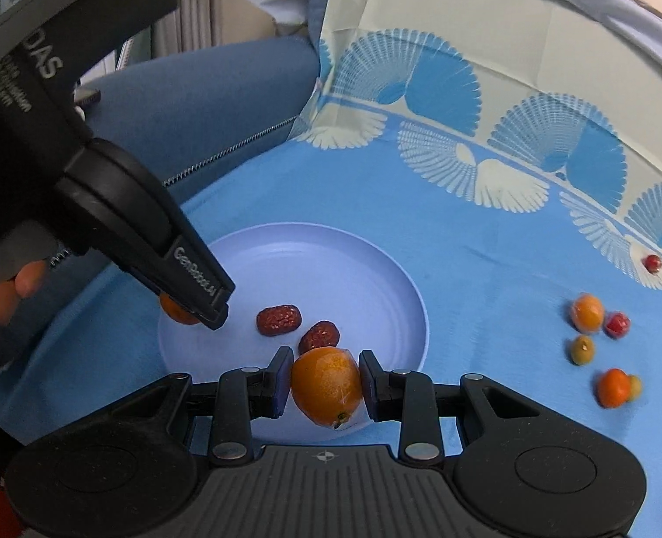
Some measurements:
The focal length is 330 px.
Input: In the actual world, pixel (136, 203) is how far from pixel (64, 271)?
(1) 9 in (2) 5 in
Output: (1) 9 in
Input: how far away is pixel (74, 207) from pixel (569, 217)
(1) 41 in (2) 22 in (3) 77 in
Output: (2) 22 in
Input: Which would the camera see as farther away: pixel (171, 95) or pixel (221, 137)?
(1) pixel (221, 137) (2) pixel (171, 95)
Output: (1) pixel (221, 137)
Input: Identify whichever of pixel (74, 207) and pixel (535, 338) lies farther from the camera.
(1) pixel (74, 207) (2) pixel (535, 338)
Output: (2) pixel (535, 338)
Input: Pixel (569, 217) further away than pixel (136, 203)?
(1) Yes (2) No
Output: (1) Yes
